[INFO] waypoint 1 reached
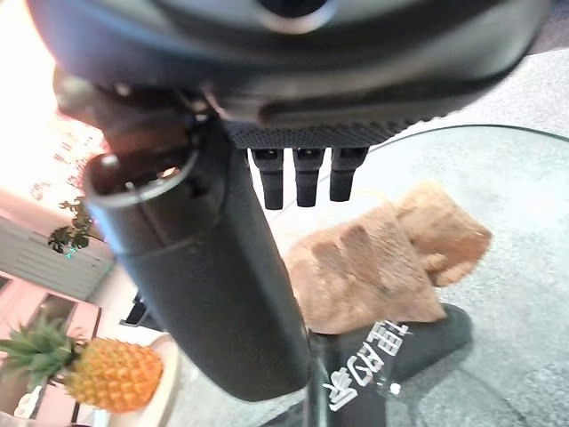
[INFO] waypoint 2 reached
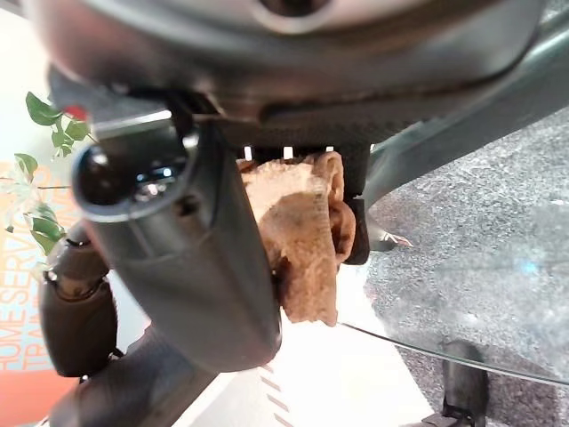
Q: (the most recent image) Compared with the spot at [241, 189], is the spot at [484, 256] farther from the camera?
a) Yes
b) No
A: a) Yes
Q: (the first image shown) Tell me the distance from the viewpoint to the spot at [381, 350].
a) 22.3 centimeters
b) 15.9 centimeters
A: a) 22.3 centimeters
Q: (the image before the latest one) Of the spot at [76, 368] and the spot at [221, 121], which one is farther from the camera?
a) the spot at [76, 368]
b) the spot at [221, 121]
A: a) the spot at [76, 368]
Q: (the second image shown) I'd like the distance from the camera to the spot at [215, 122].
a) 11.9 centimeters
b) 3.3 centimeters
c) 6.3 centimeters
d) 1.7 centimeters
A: c) 6.3 centimeters
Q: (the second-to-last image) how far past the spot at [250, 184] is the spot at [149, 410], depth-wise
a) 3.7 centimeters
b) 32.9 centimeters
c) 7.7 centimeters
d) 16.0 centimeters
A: b) 32.9 centimeters
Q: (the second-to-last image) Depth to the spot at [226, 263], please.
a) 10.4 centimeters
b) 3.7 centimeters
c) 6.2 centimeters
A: c) 6.2 centimeters
